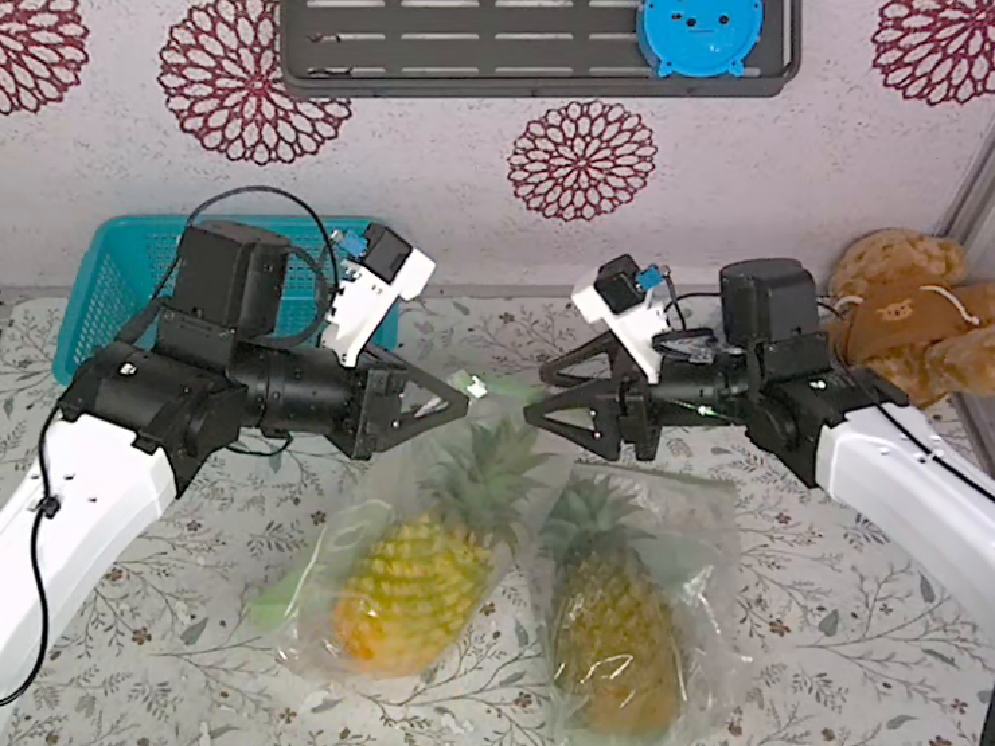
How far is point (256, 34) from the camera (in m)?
1.02
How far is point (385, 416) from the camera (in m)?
0.64
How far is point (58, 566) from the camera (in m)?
0.48
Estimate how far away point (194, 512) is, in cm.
104.6
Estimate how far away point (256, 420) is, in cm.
63.1
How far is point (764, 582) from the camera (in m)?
0.99
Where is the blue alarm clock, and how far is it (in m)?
(699, 7), 0.904 m
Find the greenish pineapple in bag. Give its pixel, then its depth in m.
(617, 608), 0.856 m
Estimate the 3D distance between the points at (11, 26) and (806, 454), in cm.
85.3
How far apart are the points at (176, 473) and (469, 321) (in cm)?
71.3
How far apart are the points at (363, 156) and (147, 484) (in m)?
0.70
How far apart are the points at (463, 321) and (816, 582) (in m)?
0.49
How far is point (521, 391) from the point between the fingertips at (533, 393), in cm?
2.5
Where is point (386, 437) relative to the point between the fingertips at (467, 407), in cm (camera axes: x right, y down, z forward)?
-5.6, 1.9, -4.4
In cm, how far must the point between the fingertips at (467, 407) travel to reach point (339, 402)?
10.9
